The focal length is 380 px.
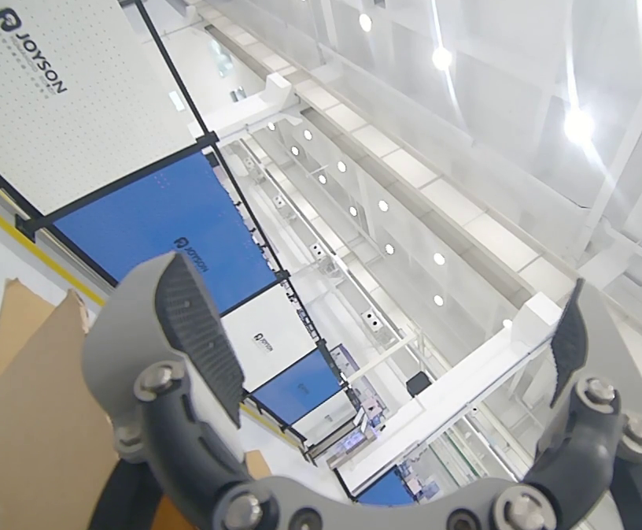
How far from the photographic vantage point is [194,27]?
32.825 ft

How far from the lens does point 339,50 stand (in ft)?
25.274

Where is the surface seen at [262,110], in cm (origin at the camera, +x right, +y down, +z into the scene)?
(-129.2, -342.9, 857.8)

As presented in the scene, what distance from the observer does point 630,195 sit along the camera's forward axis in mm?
4014

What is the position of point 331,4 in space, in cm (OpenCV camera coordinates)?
(16.6, -493.5, 701.4)

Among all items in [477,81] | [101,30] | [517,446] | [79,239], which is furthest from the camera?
[517,446]

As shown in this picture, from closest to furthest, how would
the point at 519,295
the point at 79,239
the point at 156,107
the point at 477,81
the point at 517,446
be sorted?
the point at 156,107 → the point at 79,239 → the point at 477,81 → the point at 519,295 → the point at 517,446

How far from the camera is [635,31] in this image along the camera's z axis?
3185 millimetres

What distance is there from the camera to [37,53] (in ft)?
6.147

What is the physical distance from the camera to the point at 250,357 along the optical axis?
13.497 ft

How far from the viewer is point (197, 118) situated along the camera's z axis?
2407mm

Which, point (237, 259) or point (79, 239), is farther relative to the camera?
point (237, 259)

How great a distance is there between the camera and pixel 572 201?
4.897 metres

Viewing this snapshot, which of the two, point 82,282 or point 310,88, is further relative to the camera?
point 310,88

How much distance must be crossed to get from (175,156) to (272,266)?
1294mm

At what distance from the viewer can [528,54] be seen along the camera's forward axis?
4342 mm

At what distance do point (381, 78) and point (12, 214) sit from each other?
6.557 m

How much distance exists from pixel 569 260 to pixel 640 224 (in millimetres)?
1462

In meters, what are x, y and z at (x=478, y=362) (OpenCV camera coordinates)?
(2.664, 1.671, 6.068)

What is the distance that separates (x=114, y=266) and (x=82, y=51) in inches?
53.92

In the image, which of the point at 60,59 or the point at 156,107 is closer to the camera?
the point at 60,59

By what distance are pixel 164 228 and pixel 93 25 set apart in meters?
1.242

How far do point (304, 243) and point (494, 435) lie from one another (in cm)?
610.1
